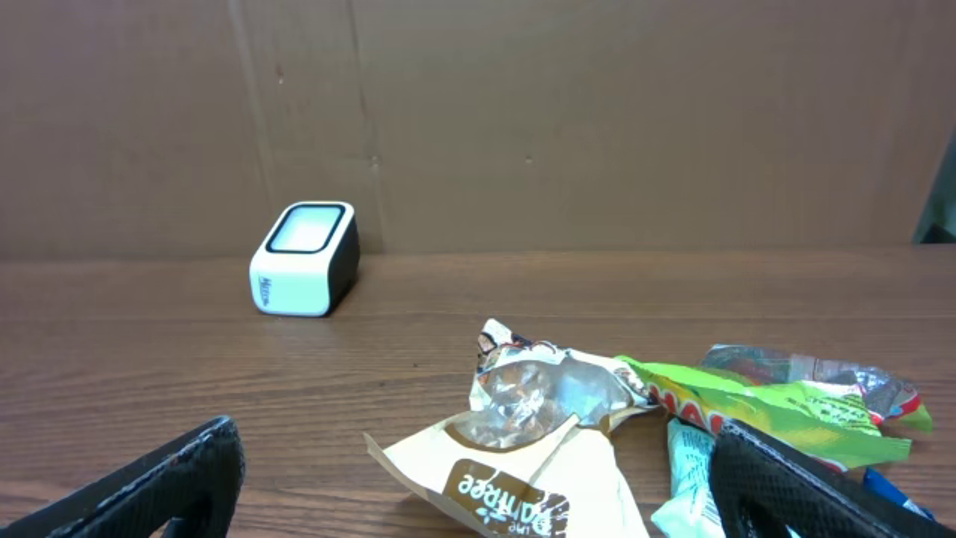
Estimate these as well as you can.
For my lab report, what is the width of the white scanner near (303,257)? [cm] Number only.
11.5
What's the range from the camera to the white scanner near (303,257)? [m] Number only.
0.501
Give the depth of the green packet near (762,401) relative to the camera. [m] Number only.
0.266
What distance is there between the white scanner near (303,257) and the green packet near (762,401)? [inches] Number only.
16.4
